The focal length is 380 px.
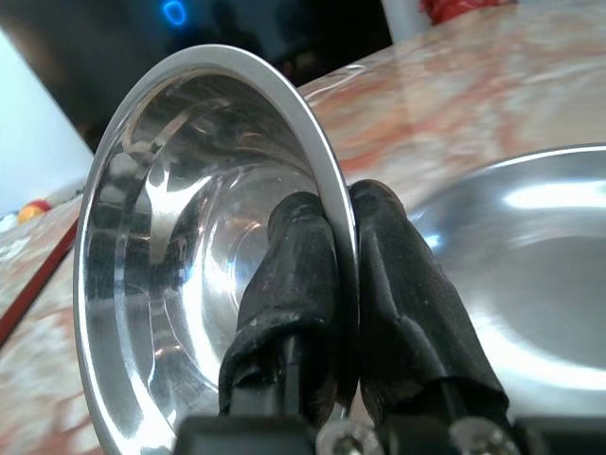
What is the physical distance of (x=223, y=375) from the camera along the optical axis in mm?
67

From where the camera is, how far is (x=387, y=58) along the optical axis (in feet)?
2.851

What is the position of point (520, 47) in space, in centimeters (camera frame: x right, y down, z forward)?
(33.2, -26.9, 57.9)

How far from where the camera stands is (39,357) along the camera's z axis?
35.7 centimetres

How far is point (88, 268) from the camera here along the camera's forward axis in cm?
15.7

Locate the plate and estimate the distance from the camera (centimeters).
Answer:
(529, 275), 21.7 centimeters

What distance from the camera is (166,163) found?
0.152 meters

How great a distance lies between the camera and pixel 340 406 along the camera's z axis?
0.244 ft

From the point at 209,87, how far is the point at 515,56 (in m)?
0.586

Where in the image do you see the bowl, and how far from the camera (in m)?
(189,246), 0.161 m

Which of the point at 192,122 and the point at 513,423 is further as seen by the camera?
the point at 192,122

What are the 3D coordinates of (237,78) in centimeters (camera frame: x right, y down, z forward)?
(-1.7, -3.8, 10.0)

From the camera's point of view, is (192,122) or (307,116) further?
(192,122)

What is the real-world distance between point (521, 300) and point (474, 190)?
0.262 ft

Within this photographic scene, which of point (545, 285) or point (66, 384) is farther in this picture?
point (66, 384)

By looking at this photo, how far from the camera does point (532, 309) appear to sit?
0.202 m

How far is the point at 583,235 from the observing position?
0.217 m

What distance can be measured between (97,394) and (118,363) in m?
0.013

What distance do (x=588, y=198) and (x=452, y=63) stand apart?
49.4cm
